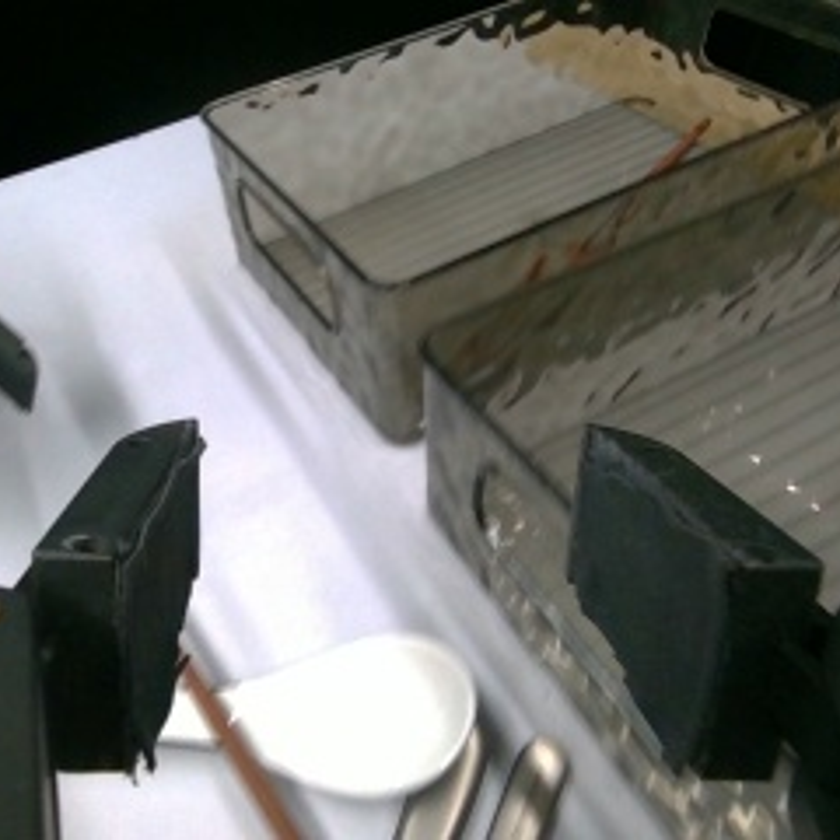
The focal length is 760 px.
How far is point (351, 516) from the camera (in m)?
0.27
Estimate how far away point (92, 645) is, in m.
0.07
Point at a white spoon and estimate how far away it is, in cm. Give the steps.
Location: (355, 712)
Edges: (261, 756), (470, 687)
Span in the image = √((470 − 261)² + (756 − 687)²) = 220 px
True span ≈ 6.0 cm
Distance = focal length × true span ÷ span in the image = 760 × 6.0 ÷ 220 = 20.7 cm
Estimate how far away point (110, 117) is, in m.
0.56
